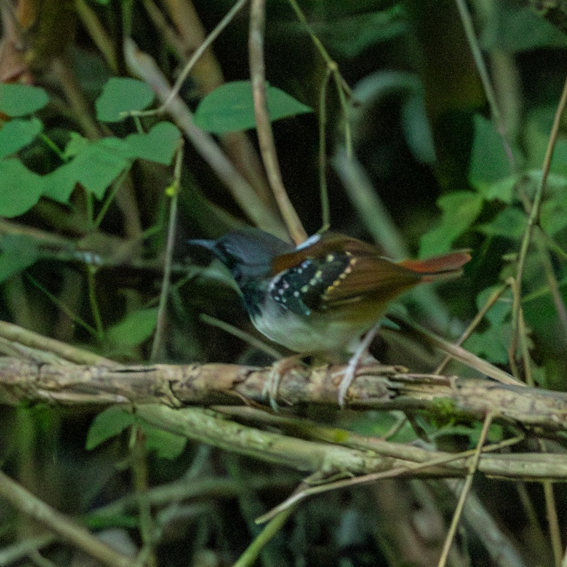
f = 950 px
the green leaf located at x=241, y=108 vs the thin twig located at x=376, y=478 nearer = the thin twig
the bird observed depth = 0.388 m
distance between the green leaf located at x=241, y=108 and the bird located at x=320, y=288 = 0.103 m
